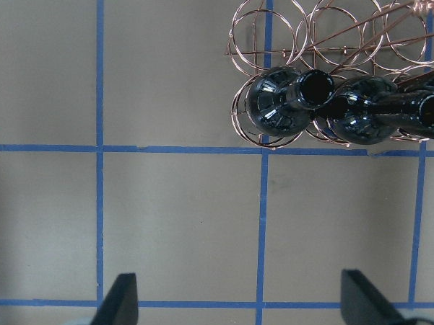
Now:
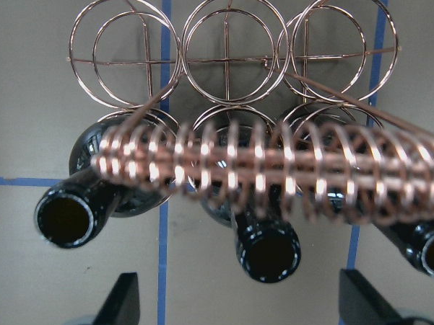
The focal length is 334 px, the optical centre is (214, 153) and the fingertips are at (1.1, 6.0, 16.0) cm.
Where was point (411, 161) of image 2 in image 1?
out of view
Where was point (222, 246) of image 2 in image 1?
[312, 201]
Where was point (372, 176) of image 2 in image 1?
out of view
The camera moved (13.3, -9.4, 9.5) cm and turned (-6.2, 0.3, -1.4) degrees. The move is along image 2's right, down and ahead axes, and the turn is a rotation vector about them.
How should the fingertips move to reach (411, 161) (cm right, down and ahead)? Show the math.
Match in image 1: out of view, so can't triangulate
Depth ~ 14.9 cm
Right of the camera = (x - centre x) * depth / focal length = (411 - 214) * 14.9 / 334 = 8.8 cm
Down from the camera = (y - centre y) * depth / focal length = (161 - 153) * 14.9 / 334 = 0.4 cm
Offset = (right, down, depth) - fingertips = (8.8, 0.4, 14.9) - (1.1, 6.0, 16.0) = (7.7, -5.6, -1.1) cm
Between the fingers? no
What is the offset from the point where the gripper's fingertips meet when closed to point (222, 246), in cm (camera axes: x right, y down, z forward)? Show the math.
Match in image 1: (312, 201)
Lens distortion: small
Without the rotation = (312, 201) rotated by (6.2, -0.3, 1.4) degrees = (308, 167)
Parallax in x = 308 - 222 = 86 px
Pixels from centre = 308 - 214 = 94 px
Depth = (focal length * move right - pixels from centre * move ahead) / parallax = (334 * 13.3 - 94 * 9.5) / 86 = (4442.2 - 893) / 86 = 3549.2 / 86 = 41.3 cm
Right of the camera = (x - centre x) * depth / focal length = (222 - 214) * 41.3 / 334 = 1.0 cm
Down from the camera = (y - centre y) * depth / focal length = (246 - 153) * 41.3 / 334 = 11.5 cm
Offset = (right, down, depth) - fingertips = (1.0, 11.5, 41.3) - (1.1, 6.0, 16.0) = (-0.1, 5.5, 25.3) cm
Between the fingers? no
